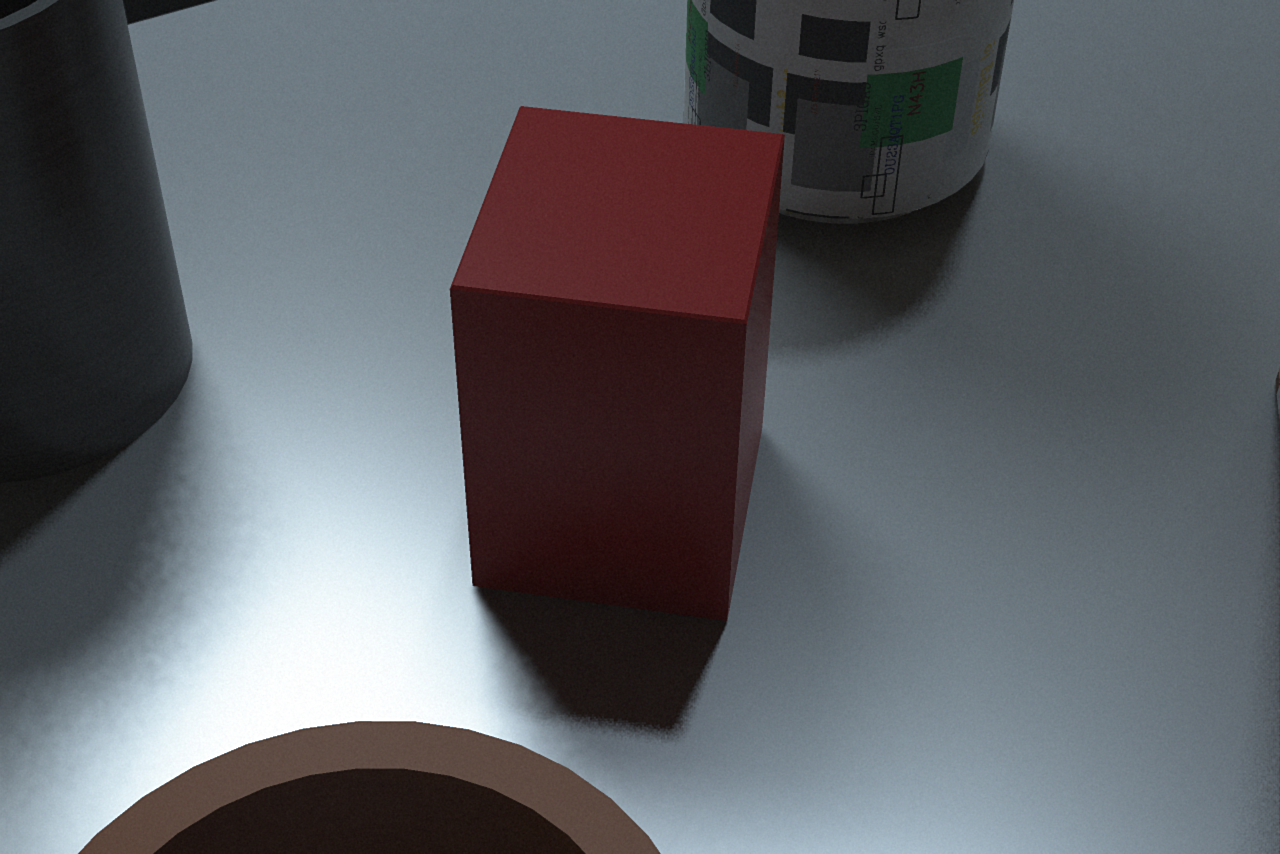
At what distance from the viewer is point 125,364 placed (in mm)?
371

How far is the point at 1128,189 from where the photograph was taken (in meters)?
0.45

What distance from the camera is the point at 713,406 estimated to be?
0.31 m

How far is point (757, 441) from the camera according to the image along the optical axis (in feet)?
1.23

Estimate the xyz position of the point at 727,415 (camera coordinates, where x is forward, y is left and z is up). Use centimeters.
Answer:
(31.4, -1.5, 0.2)

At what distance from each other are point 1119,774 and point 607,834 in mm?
110

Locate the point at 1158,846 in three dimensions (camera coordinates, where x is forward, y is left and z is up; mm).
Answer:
(316, -87, -70)

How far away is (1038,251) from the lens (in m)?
0.43

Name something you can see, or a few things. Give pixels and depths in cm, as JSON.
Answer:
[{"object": "block", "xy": [616, 358], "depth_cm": 30.9}]

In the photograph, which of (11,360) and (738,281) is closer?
(738,281)

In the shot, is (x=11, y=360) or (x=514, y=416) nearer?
(x=514, y=416)

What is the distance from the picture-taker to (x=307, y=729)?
272 mm

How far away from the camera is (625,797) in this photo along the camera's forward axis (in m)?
0.32

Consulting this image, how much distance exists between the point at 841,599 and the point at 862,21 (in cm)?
12.4

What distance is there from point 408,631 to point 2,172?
10.9 cm

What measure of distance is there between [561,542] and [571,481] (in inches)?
0.64

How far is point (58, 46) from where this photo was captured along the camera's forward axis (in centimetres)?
32.3

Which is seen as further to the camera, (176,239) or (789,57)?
(176,239)
